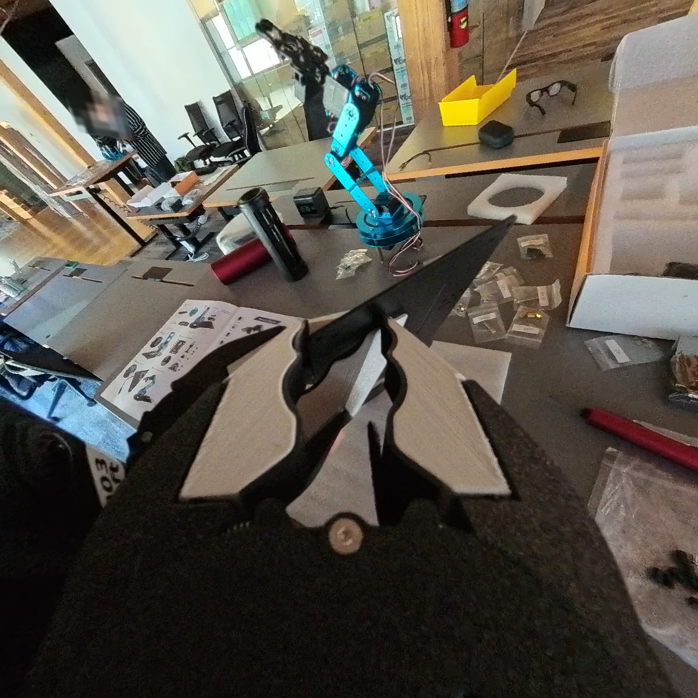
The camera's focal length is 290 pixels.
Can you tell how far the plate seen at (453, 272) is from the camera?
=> Along the camera's viewing axis, the plate seen at (453, 272) is 15.7 centimetres out.
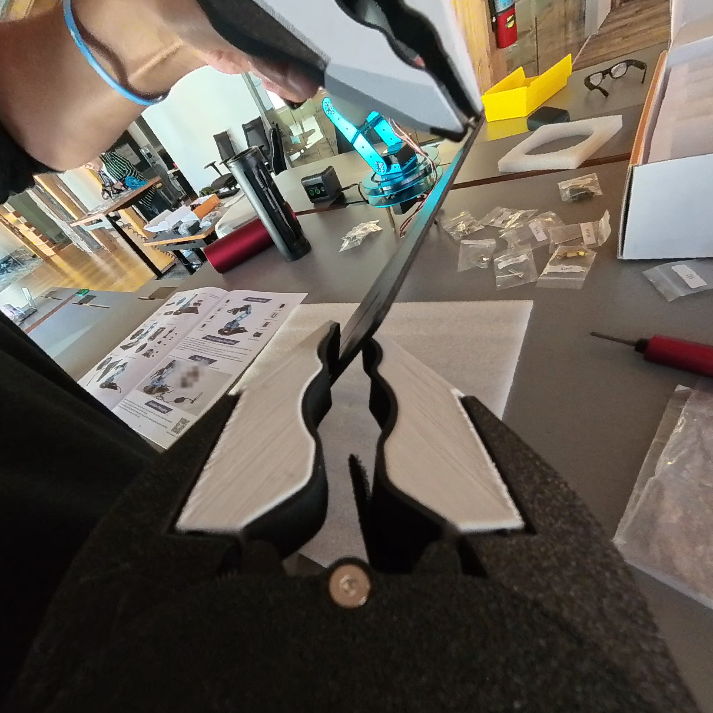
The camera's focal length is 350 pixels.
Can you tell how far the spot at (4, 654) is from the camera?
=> Along the camera's viewing axis, the spot at (4, 654) is 17.4 centimetres out.
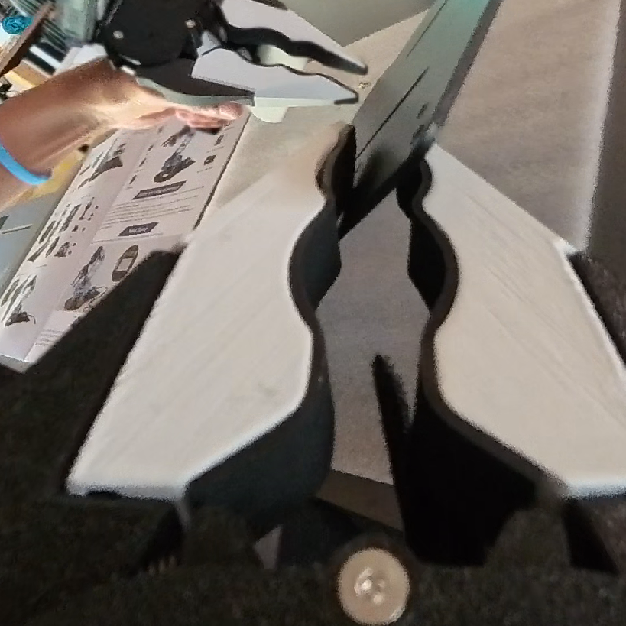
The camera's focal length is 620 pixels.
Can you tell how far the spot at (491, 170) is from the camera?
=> Along the camera's viewing axis, the spot at (491, 170) is 26.7 centimetres out.
